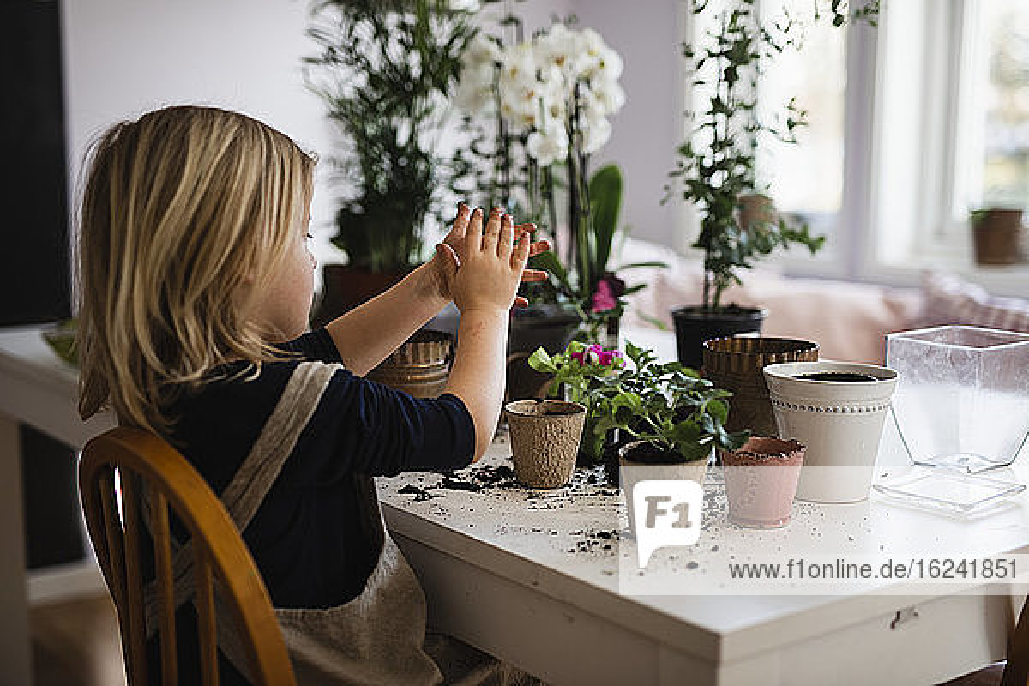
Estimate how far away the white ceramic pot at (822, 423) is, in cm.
114.7
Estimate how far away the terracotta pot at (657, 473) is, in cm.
107.0
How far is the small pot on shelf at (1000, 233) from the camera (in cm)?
318.4
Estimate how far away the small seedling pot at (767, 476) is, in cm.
107.9
